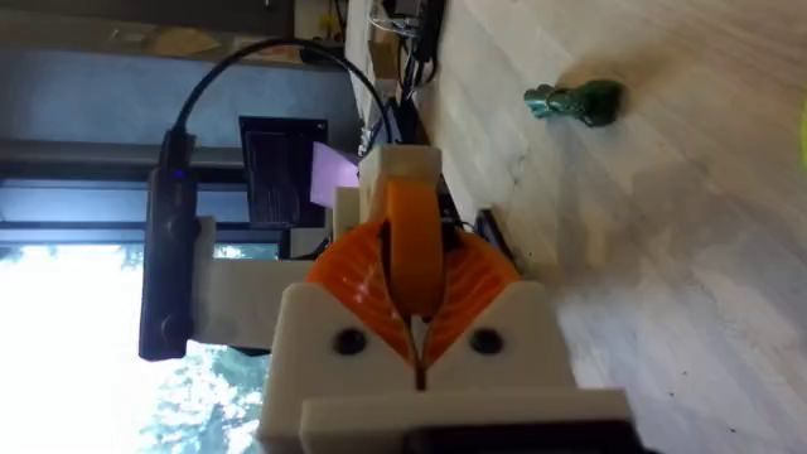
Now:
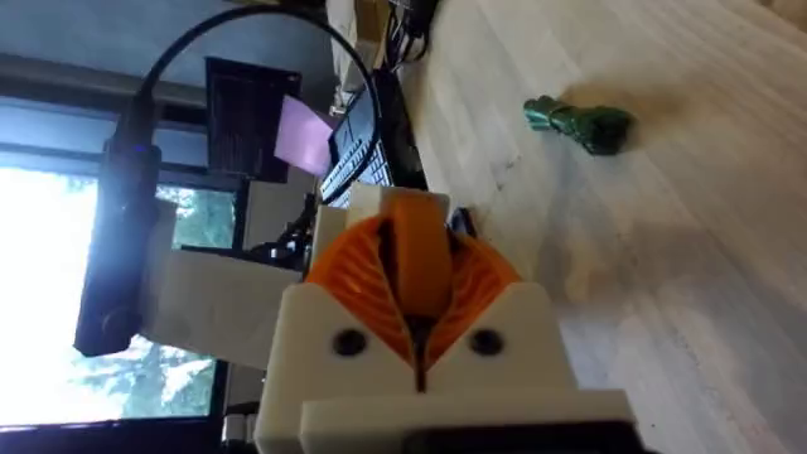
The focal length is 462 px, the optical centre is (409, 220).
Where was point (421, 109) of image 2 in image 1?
[437, 126]
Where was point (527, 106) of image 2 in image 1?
[527, 96]
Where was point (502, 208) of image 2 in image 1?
[520, 200]
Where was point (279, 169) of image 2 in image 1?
[316, 215]
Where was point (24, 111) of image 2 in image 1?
[85, 190]
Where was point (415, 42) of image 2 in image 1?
[425, 66]
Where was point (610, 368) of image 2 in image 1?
[637, 326]
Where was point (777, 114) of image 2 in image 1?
[746, 48]
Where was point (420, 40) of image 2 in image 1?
[429, 64]
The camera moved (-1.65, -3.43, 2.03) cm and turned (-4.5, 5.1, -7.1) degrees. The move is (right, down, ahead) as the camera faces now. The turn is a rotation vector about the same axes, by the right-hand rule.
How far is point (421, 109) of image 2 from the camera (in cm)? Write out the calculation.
In image 1: (437, 126)
Lens distortion: small
Without the rotation = (437, 126) rotated by (4.5, -5.1, 7.1) degrees = (410, 90)
Parallax in y = 90 − 109 = -19 px
Pixels from centre = 90 − 220 = -130 px
Depth = (focal length × move down − pixels from centre × move ahead) ÷ parallax = (462 × (-3.43) − (-130) × 2.03) ÷ (-19) = (-1584.66 − (-263.9)) ÷ (-19) = -1320.76 ÷ (-19) = 69.5 cm
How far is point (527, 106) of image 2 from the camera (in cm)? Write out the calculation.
In image 1: (527, 96)
Lens distortion: small
Without the rotation = (527, 96) rotated by (4.5, -5.1, 7.1) degrees = (503, 72)
Parallax in y = 72 − 106 = -34 px
Pixels from centre = 72 − 220 = -148 px
Depth = (focal length × move down − pixels from centre × move ahead) ÷ parallax = (462 × (-3.43) − (-148) × 2.03) ÷ (-34) = (-1584.66 − (-300.44)) ÷ (-34) = -1284.22 ÷ (-34) = 37.8 cm
